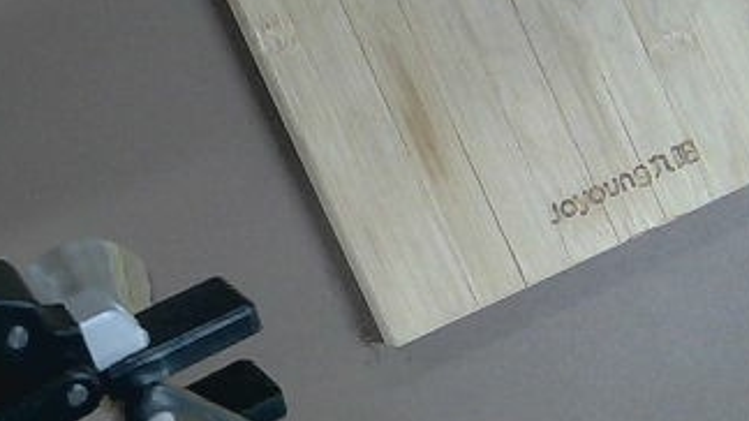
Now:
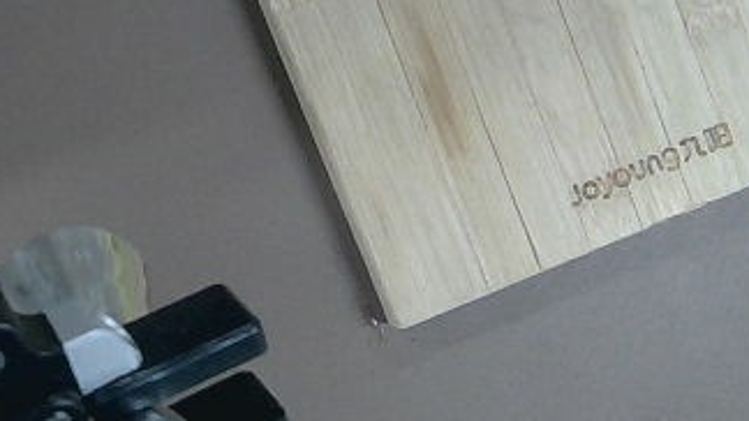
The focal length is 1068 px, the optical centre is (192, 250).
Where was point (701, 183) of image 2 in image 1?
[672, 198]
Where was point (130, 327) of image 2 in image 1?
[137, 315]
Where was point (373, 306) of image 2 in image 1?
[369, 326]
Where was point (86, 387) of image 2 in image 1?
[101, 364]
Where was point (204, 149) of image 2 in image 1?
[203, 185]
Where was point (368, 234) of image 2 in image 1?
[361, 258]
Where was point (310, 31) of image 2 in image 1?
[298, 71]
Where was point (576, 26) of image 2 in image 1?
[545, 56]
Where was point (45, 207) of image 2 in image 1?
[55, 245]
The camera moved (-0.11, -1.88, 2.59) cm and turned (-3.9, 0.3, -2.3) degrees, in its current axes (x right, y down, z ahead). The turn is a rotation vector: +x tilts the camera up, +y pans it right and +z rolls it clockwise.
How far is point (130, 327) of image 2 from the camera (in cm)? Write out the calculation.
Same point in image 1: (137, 315)
Lens distortion: small
Corrected for the turn = (137, 315) rotated by (3.9, -0.3, 2.3) degrees = (130, 240)
Disparity in y = 240 - 327 = -87 px
Pixels from centre = 240 - 250 = -10 px
Depth = (focal length × move down - pixels from centre × move ahead) / disparity = (1068 × (-1.88) - (-10) × 2.59) / (-87) = (-2007.84 - (-25.9)) / (-87) = -1981.94 / (-87) = 22.8 cm
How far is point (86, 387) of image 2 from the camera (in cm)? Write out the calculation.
Same point in image 1: (101, 364)
Lens distortion: small
Corrected for the turn = (101, 364) rotated by (3.9, -0.3, 2.3) degrees = (93, 287)
Disparity in y = 287 - 387 = -100 px
Pixels from centre = 287 - 250 = 37 px
Depth = (focal length × move down - pixels from centre × move ahead) / disparity = (1068 × (-1.88) - 37 × 2.59) / (-100) = (-2007.84 - 95.83) / (-100) = -2103.67 / (-100) = 21.0 cm
